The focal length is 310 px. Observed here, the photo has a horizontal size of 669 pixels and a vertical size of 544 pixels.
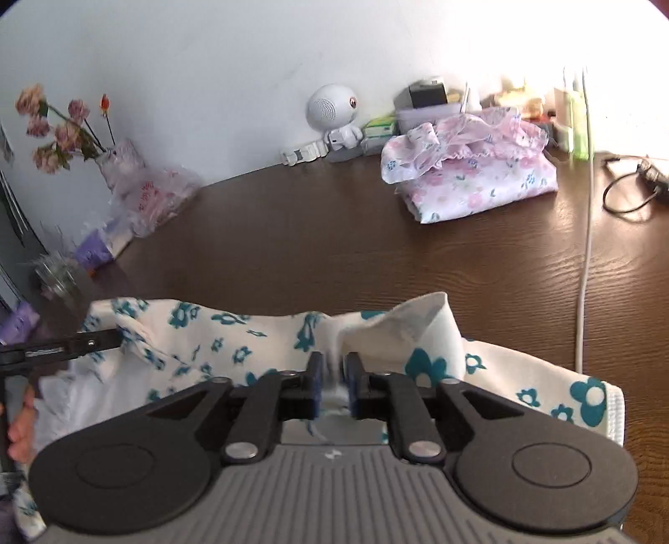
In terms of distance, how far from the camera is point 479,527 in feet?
0.116

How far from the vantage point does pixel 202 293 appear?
326mm

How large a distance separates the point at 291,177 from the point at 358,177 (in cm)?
15.8

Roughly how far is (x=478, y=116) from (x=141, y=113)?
0.823 meters

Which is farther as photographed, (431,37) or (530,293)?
(431,37)

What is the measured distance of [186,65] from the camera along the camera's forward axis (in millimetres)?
503

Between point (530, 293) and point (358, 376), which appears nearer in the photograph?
point (358, 376)

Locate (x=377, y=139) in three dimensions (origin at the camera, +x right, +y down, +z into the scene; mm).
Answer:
(67, -235, 461)

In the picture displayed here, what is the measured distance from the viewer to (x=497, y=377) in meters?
0.130

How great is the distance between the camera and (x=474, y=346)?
15.1 cm

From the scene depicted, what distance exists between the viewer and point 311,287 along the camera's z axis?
0.884 ft

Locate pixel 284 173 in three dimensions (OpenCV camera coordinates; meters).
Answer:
(-0.098, -0.213, 0.559)

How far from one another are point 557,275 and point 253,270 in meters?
0.284

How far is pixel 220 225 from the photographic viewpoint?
465 millimetres

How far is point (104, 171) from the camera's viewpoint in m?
0.688

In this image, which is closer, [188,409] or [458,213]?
[188,409]

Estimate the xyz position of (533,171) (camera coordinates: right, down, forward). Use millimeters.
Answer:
(190, -110, 243)

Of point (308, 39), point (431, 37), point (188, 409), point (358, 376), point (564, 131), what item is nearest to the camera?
point (188, 409)

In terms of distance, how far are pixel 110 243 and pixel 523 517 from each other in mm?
775

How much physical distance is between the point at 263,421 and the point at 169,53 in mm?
786

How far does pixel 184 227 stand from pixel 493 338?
1.791 feet

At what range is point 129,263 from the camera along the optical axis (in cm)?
51.7

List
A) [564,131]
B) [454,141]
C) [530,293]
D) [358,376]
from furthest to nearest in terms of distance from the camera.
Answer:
1. [564,131]
2. [454,141]
3. [530,293]
4. [358,376]
